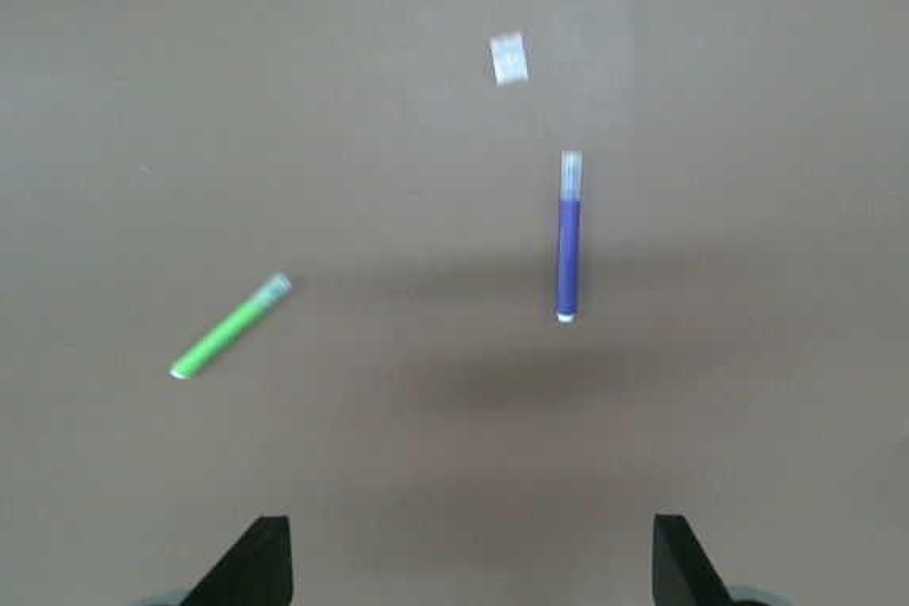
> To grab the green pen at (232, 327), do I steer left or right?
Left
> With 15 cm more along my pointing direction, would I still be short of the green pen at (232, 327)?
Yes
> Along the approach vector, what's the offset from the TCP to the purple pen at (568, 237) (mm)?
326 mm
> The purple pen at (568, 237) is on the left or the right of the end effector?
Right
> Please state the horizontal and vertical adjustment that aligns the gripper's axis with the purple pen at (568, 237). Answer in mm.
Right 54 mm, up 81 mm
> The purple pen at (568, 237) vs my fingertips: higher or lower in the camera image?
Higher
